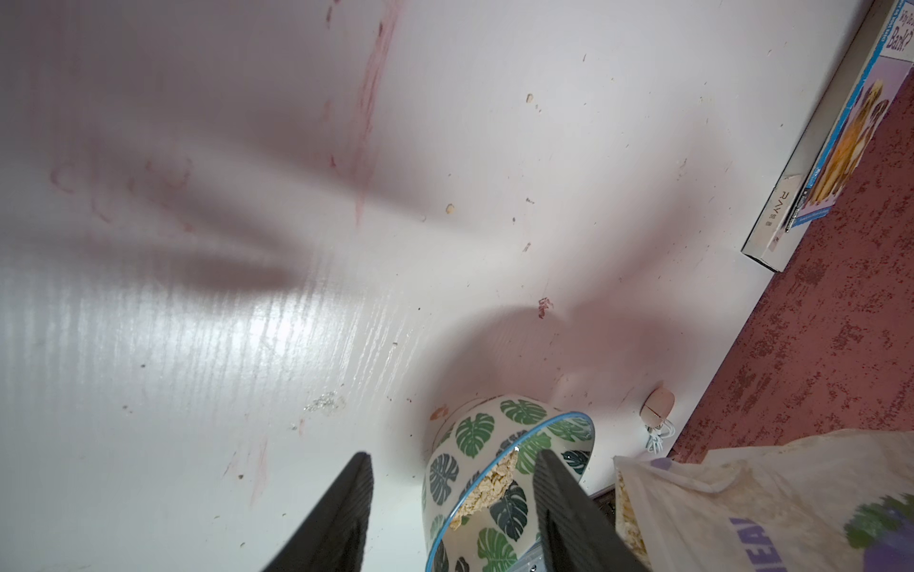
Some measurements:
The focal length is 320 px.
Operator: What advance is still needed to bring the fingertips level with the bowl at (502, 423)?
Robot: 51 millimeters.
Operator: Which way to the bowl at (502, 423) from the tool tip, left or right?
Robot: Right.
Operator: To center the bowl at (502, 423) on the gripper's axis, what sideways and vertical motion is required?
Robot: Right: 25 millimeters, then down: 43 millimeters.
